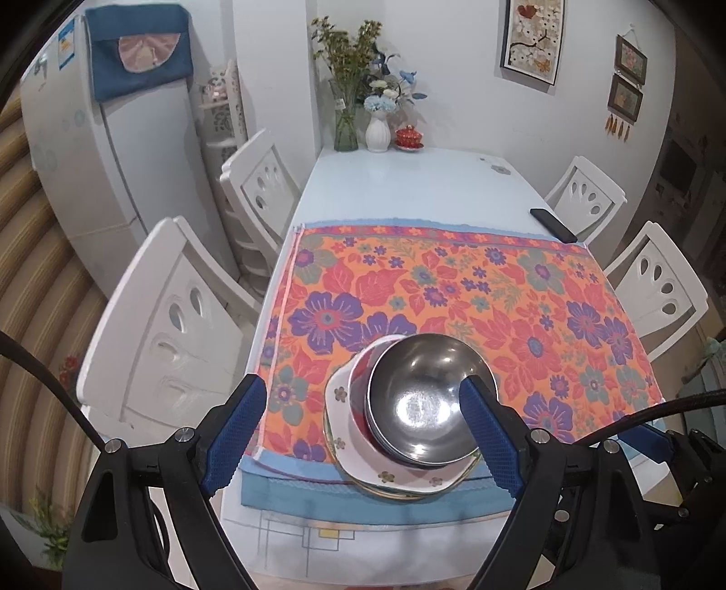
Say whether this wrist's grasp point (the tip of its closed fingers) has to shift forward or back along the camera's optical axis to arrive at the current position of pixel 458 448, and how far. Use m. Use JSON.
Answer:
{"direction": "forward", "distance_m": 0.074}

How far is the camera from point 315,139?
845mm

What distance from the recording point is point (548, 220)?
64.1 centimetres

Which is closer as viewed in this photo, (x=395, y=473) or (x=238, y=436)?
(x=238, y=436)

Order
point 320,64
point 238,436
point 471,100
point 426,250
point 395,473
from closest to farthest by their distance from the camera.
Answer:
point 238,436
point 395,473
point 426,250
point 320,64
point 471,100

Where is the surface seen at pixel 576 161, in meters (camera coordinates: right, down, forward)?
(0.908, -0.595, 0.788)

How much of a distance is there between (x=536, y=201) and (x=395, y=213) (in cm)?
52.0

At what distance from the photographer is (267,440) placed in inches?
11.66

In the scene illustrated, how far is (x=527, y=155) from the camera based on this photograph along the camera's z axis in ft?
3.169

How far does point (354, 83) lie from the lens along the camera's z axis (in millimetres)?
754

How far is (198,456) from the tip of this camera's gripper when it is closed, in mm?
83

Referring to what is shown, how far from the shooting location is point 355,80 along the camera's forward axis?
74.5 centimetres

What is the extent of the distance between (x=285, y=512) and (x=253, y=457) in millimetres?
77

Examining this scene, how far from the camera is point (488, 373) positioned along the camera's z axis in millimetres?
232

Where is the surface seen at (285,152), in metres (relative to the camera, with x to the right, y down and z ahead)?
(-0.264, -0.534, 0.860)

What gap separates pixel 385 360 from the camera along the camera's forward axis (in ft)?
0.772

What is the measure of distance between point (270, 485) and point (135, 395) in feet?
0.661

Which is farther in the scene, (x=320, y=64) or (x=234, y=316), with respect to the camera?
(x=320, y=64)

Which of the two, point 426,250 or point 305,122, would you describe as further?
point 305,122

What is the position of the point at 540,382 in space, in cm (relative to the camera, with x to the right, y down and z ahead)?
(27.3, 12.1, 34.6)

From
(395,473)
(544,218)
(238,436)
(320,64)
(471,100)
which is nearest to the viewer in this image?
(238,436)

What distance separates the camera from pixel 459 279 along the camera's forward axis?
0.484m

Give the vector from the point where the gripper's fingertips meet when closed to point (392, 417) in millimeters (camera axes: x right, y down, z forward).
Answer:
(28, 62, 92)

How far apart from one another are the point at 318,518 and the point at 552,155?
1.499 metres

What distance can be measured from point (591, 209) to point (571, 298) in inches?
24.13

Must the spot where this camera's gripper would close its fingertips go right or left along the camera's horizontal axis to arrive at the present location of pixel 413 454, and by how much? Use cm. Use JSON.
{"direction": "right", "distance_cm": 4.4}

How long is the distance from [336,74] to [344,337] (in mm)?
899
